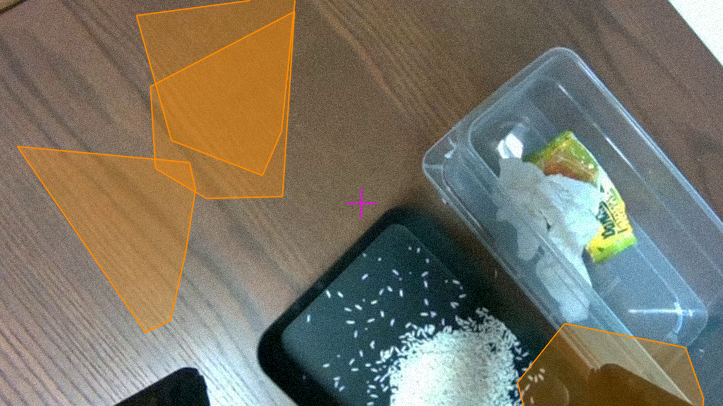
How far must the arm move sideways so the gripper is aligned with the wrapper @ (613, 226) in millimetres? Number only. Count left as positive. -208
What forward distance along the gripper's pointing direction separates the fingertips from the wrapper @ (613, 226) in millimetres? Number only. 300
